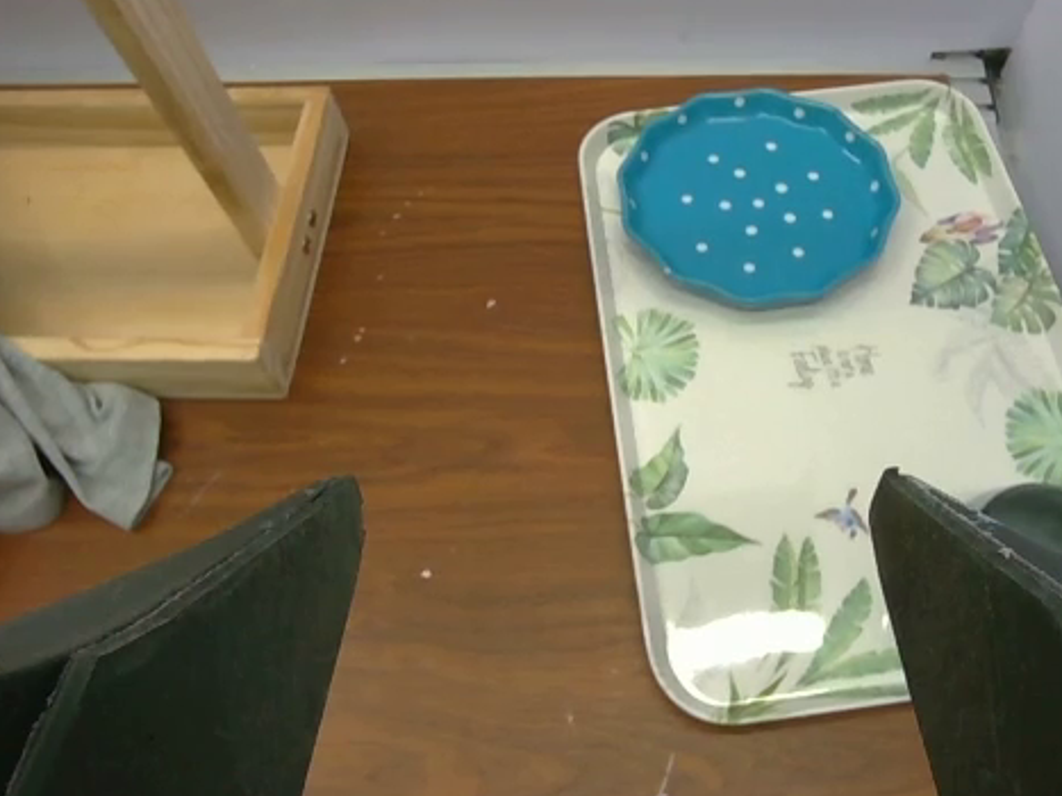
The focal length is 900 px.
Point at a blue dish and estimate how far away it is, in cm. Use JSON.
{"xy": [758, 194], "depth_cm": 64.8}
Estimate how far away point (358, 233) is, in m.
0.664
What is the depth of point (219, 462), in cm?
57.9
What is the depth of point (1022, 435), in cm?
56.5
